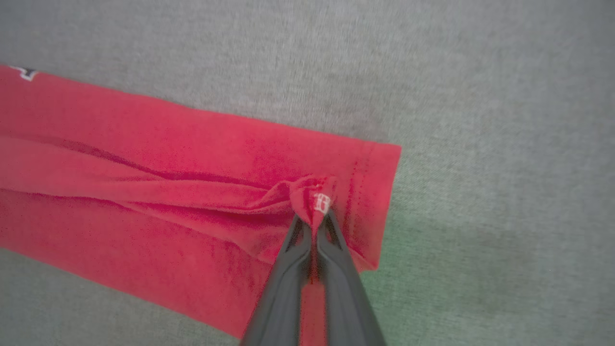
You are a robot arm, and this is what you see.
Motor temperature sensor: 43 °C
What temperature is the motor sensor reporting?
43 °C
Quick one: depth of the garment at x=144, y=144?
The garment at x=144, y=144 has a depth from the camera of 0.140 m.
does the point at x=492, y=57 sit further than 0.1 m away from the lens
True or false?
true
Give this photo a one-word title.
Cloth
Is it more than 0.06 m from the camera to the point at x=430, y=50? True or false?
true
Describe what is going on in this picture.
A dark gripper is pinching a piece of red fabric, bunching it up near one end. The fabric lies across a plain grey surface and runs out of view on the left. There is a small black and white mark on it near the left edge.
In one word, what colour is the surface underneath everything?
Grey
